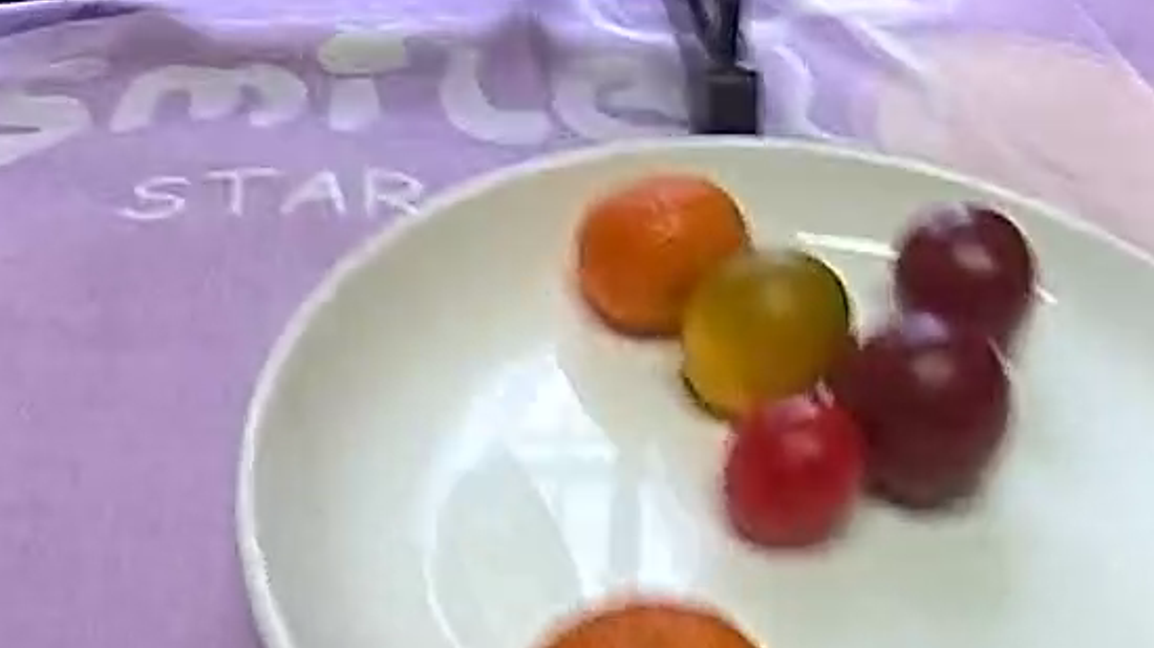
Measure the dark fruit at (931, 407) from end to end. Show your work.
Physical size ≈ 4.0 cm
Opposite edges: (894, 324), (968, 490)
Size in pixels = √((968 - 894)² + (490 - 324)²) = 182 px
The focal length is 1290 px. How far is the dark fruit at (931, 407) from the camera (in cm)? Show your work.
Distance from the camera = focal length · physical size / size in pixels = 1290 · 4.0 / 182 = 28.4 cm
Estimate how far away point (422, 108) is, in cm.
39.2
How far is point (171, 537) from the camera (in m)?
0.267
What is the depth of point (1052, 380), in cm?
32.5
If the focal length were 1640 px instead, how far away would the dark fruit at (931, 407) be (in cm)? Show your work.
Distance from the camera = focal length · physical size / size in pixels = 1640 · 4.0 / 182 = 36.0 cm
